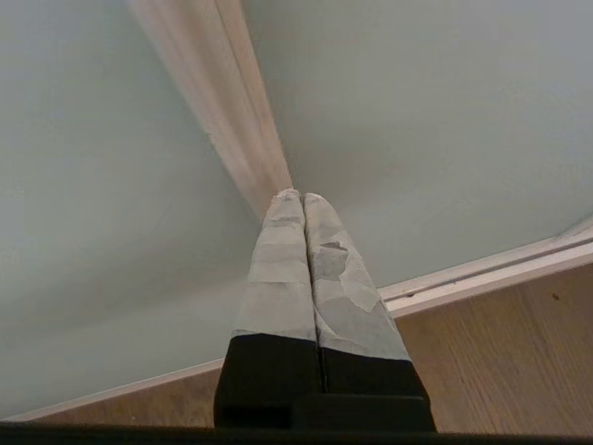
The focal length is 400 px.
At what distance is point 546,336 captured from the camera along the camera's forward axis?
84.7 centimetres

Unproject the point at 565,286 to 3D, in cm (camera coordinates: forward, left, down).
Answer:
(88.2, -56.9, 13.6)

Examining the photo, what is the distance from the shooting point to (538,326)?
2.812 ft

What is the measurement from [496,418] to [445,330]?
181 millimetres

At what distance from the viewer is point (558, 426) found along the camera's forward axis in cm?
72.4

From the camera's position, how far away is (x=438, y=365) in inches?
32.74

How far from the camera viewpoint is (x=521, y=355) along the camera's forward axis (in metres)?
0.836

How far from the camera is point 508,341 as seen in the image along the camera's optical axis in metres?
0.847

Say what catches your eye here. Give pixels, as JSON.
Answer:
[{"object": "sliding wardrobe door", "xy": [20, 185]}]

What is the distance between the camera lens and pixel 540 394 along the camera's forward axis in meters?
0.806

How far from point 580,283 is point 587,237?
0.230m

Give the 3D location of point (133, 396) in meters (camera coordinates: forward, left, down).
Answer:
(0.817, 0.350, 0.374)

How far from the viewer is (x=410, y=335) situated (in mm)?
852

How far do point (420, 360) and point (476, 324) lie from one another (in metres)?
0.142
